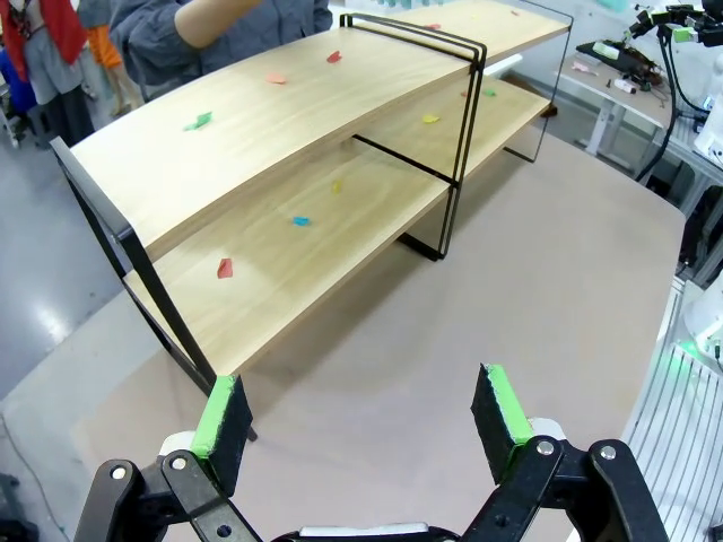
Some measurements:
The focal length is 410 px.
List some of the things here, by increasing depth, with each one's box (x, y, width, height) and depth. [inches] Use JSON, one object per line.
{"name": "red paper scrap", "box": [265, 72, 22, 13], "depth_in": 14.3}
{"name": "red paper scrap", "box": [217, 259, 16, 20], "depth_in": 17.6}

